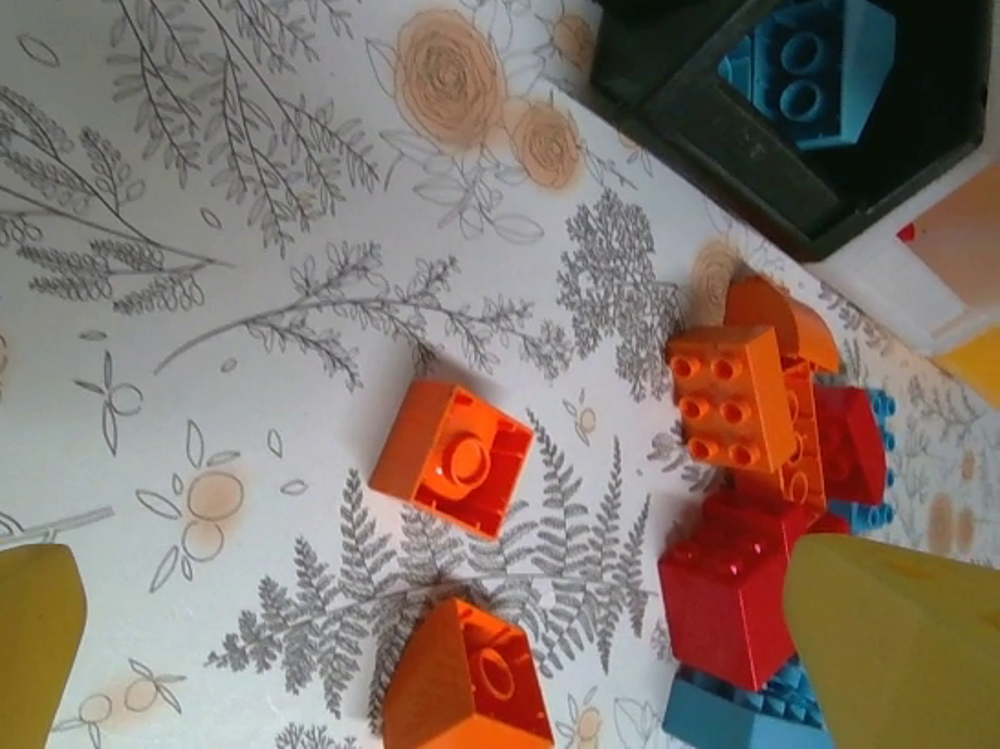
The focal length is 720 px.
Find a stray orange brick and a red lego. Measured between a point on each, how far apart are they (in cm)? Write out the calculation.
Stray orange brick: at (453, 460), depth ≈ 18.2 cm
Red lego: at (850, 438), depth ≈ 28.5 cm
Offset across the image ≈ 16.6 cm
Depth offset = 28.5 − 18.2 = 10.3 cm
Total distance = √(offset across the image² + depth offset²) = √(16.6² + 10.3²) = 19.5 cm
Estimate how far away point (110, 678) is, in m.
0.148
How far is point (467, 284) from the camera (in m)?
0.207
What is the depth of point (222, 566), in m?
0.163
